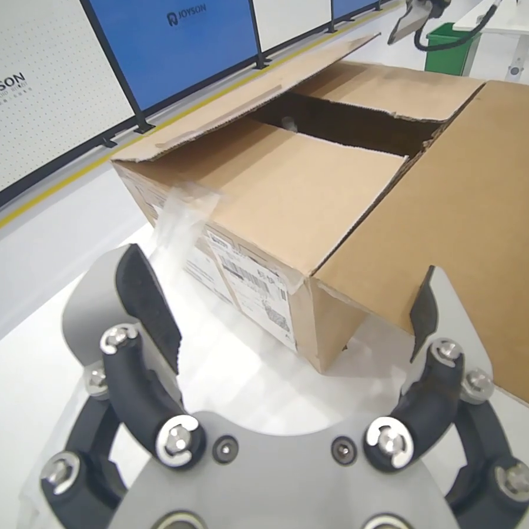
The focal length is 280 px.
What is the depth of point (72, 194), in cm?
176.9
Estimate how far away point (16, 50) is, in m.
1.50
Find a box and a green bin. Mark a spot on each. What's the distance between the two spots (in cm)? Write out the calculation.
Box: at (399, 173), depth ≈ 18.3 cm
Green bin: at (454, 61), depth ≈ 152.6 cm
Gap across the image ≈ 135.2 cm
Depth gap = 152.6 - 18.3 = 134.3 cm
Distance = √(gap across the image² + depth gap²) = √(135.2² + 134.3²) = 190.6 cm
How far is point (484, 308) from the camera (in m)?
0.11
